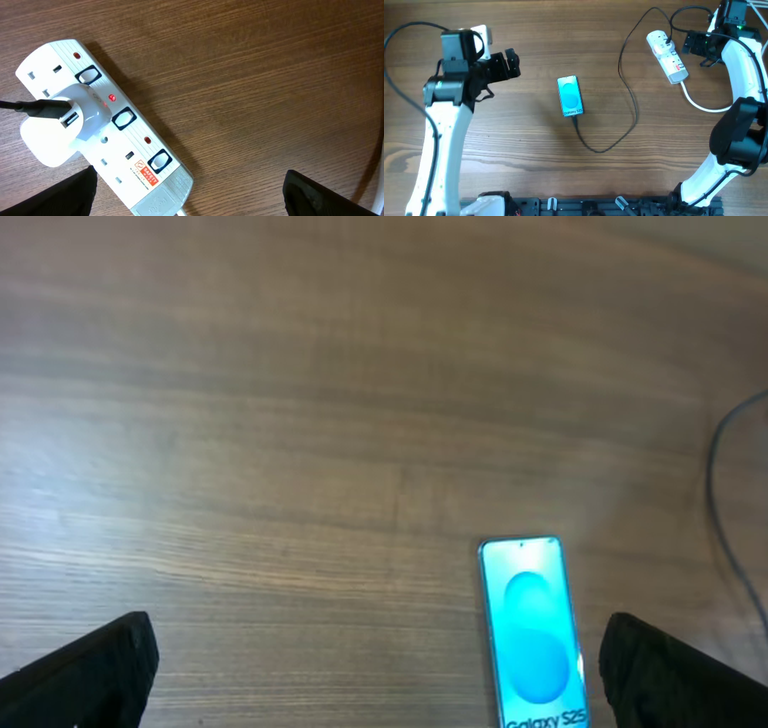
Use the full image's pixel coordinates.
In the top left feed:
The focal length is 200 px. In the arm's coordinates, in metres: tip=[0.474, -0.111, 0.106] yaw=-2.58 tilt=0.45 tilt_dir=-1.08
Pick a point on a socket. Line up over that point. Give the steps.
Socket: at (129, 144)
Where the gripper would land: (187, 141)
Offset right in the image ≈ -0.055 m
Offset up in the image ≈ 0.001 m
Image right, in the arm's axes = (cos(yaw), sin(yaw)) = (cos(-2.58), sin(-2.58)) = (-0.846, -0.533)
Image up, in the arm's axes = (-sin(yaw), cos(yaw)) = (0.533, -0.846)
Move = offset right · image right + offset up · image up = -0.055 · (-0.846, -0.533) + 0.001 · (0.533, -0.846) = (0.047, 0.028) m
Goal = tip + move = (0.474, -0.111) + (0.047, 0.028) = (0.521, -0.083) m
Distance to move = √(0.047² + 0.028²) = 0.055 m
Lined up to begin with (within 0.02 m)? 0.055 ≥ 0.02, so no
